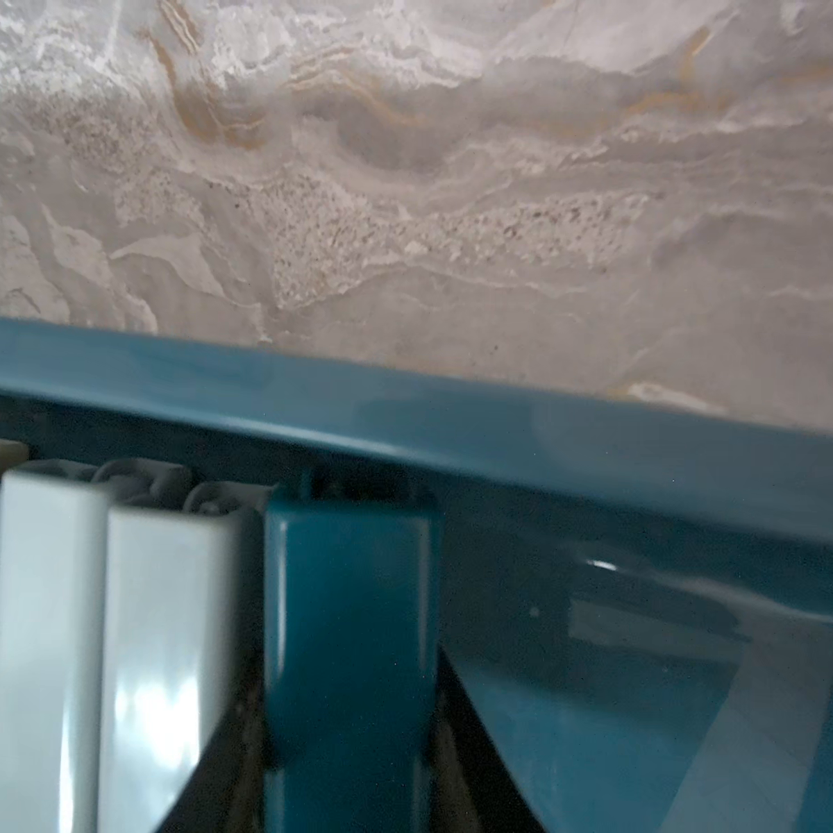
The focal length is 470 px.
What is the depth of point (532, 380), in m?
0.108
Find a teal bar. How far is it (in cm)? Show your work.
Pixel: (348, 627)
Edge pixels: (263, 660), (437, 661)
Span in pixels = √((437 − 263)² + (661 − 660)²) = 174 px
True span ≈ 2.7 cm
Distance from the camera = focal length × true span ÷ span in pixels = 470 × 2.7 ÷ 174 = 7.3 cm
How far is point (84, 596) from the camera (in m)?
0.089
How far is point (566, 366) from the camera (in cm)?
10.6
